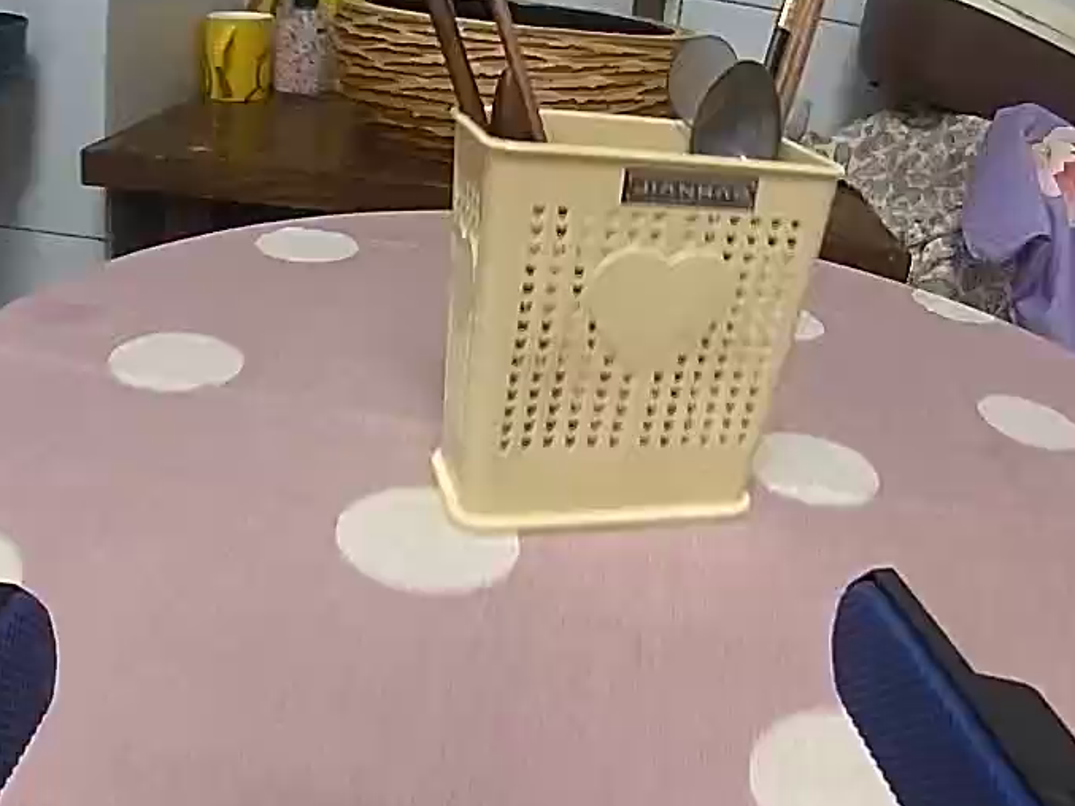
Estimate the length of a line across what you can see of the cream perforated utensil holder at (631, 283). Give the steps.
Actual size ≈ 16.6 cm
Edge pixels: (623, 522), (649, 118)
Size in pixels = √((649 − 623)² + (522 − 118)²) = 405 px
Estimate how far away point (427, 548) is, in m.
0.360
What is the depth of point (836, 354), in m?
0.571
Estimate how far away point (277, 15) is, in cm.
113.2
